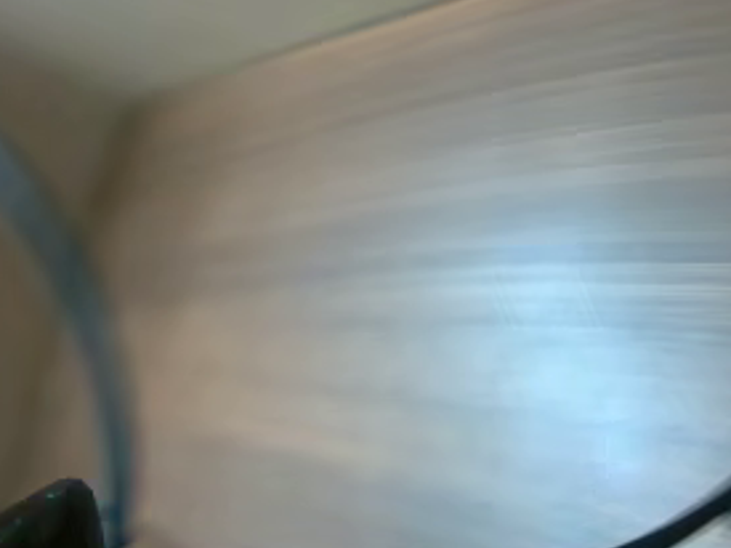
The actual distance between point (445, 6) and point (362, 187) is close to 169 millimeters.
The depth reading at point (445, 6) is 719 millimeters.
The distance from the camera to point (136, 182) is 1090 millimeters.
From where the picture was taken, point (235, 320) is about 826 millimeters away.
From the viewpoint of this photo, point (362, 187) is 732 millimeters away.
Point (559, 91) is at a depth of 589 millimeters.
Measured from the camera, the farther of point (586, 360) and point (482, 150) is point (482, 150).
